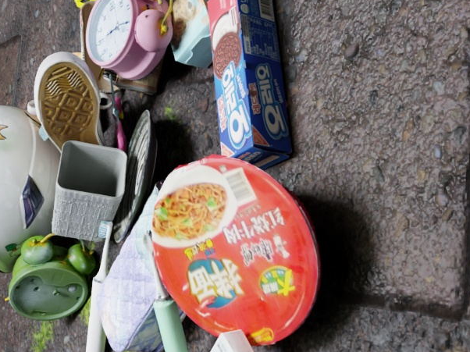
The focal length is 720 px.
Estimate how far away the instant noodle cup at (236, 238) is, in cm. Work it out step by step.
Edge pixels: (215, 154), (215, 336)
Physical span: about 18.2 cm
Span in pixels = 336 - 154 = 182 px
Depth = focal length * physical span / span in pixels = 720 * 18.2 / 182 = 72.0 cm
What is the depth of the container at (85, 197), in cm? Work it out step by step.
Edge pixels: (98, 144), (82, 240)
Physical span: about 13.5 cm
Span in pixels = sqrt((98 - 82)^2 + (240 - 144)^2) = 97 px
Depth = focal length * physical span / span in pixels = 720 * 13.5 / 97 = 100.2 cm
